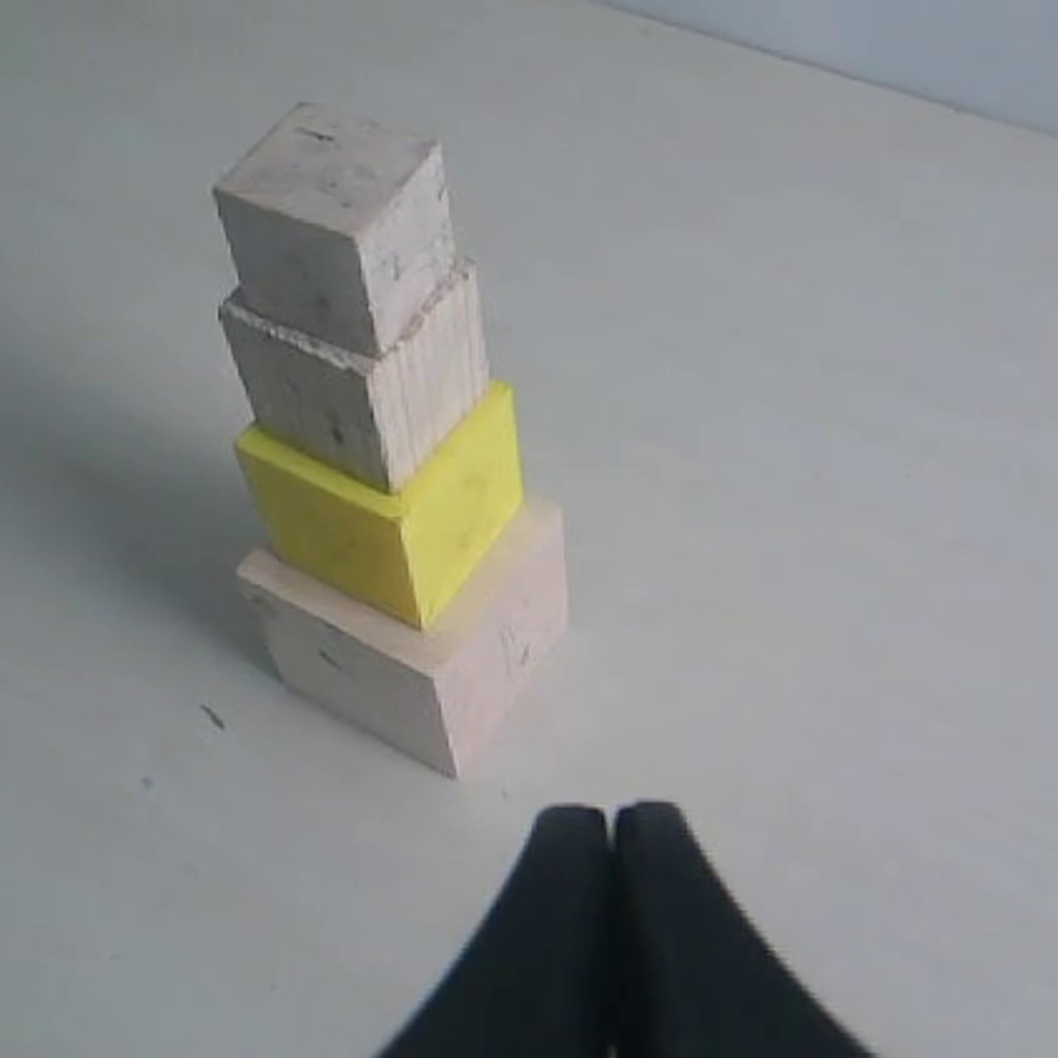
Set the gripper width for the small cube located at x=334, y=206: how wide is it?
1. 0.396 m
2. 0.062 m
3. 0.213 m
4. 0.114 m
2
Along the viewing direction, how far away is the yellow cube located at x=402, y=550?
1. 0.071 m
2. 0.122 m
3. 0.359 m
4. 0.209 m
3
